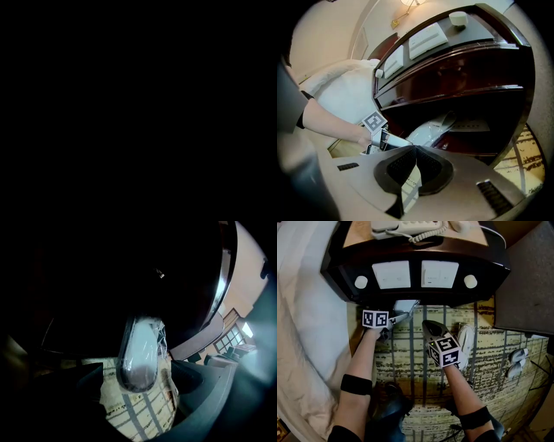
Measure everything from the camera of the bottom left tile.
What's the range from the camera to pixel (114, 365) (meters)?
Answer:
I'd say 0.211 meters.
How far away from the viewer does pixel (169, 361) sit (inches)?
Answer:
About 21.2 inches.
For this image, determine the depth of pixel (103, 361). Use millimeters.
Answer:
Roughly 193 millimeters.
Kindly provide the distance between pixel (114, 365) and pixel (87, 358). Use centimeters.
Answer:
It's about 9.7 centimeters.
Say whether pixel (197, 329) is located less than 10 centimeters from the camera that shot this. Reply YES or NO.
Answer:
NO
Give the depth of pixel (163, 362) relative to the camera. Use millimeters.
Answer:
Roughly 454 millimeters.
